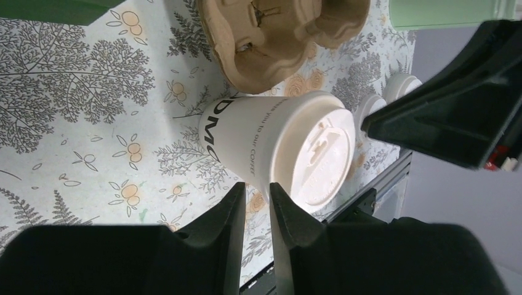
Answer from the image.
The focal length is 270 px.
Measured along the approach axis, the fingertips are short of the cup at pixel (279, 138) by 2.6 cm.
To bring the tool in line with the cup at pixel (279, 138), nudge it right.
